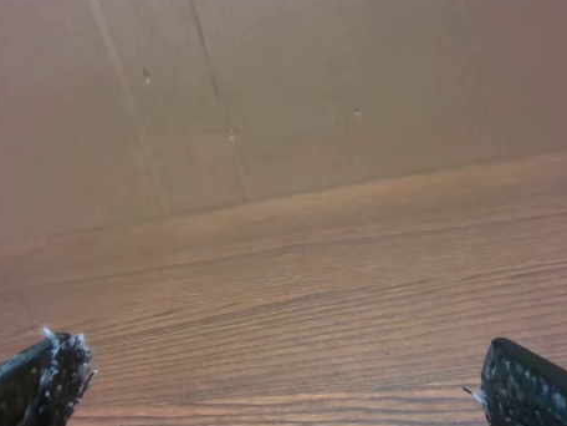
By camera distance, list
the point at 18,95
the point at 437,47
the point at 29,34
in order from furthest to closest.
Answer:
the point at 18,95
the point at 29,34
the point at 437,47

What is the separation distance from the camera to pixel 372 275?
1.361ft

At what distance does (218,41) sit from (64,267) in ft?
1.315

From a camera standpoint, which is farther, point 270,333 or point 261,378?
point 270,333

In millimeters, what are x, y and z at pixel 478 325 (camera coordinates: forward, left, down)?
(324, -158, 91)

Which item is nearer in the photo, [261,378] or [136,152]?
[261,378]

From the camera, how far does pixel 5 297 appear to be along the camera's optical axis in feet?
1.852

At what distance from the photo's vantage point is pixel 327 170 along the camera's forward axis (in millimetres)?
623

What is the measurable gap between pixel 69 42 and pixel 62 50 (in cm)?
1.6

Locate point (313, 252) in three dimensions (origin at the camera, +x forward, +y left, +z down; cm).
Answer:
(47.9, -3.6, 4.6)

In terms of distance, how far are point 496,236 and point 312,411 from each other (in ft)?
0.890

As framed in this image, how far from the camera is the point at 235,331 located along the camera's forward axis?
1.271 ft

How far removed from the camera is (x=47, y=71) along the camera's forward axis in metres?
0.603

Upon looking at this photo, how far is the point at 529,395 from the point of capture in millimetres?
78

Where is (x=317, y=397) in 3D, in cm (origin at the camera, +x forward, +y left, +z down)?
(30.1, -2.6, 13.8)

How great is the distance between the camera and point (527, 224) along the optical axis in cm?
42.8

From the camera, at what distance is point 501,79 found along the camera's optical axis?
53.6 centimetres

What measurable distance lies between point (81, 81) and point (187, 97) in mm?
163

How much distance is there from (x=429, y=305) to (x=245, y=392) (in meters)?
0.175

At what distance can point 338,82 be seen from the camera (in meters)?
0.563

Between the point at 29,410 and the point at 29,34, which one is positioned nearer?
the point at 29,410

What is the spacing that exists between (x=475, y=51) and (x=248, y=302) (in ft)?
1.426

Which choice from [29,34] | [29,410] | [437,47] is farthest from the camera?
[29,34]
